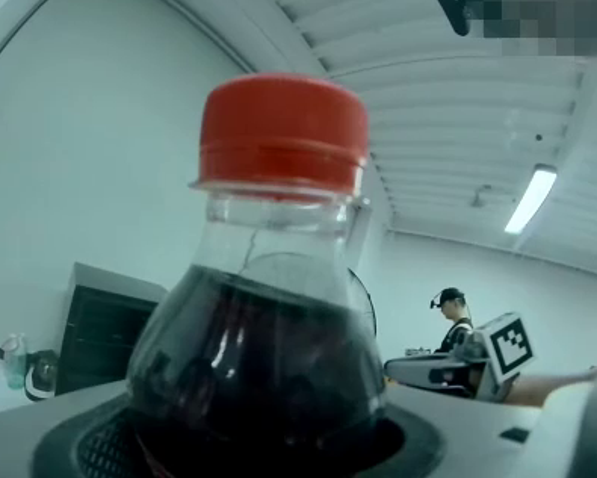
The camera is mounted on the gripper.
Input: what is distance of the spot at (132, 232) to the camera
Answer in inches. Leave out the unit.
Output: 37.5
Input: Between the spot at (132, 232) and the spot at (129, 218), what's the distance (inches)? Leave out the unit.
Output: 2.9
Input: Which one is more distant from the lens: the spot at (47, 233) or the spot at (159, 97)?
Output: spot at (159, 97)
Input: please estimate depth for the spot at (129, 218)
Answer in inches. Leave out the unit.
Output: 36.8
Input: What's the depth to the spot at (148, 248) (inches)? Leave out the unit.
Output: 40.8
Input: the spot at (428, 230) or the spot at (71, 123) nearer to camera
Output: spot at (71, 123)
